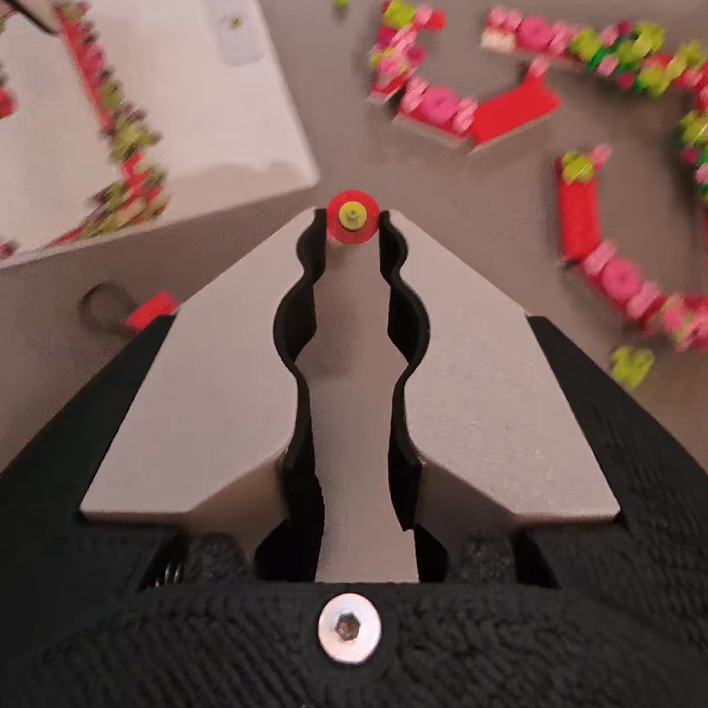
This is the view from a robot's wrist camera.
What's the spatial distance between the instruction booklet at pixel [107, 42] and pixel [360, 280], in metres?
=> Around 0.146 m, point to point.
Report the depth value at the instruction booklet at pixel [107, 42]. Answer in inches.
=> Estimated at 7.9 in.
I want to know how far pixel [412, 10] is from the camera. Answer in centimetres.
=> 21.5 cm from the camera.
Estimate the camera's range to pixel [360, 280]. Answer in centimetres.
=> It's roughly 21.1 cm from the lens.
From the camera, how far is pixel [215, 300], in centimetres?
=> Roughly 9.9 cm from the viewpoint.
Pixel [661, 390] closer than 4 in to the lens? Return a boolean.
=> False
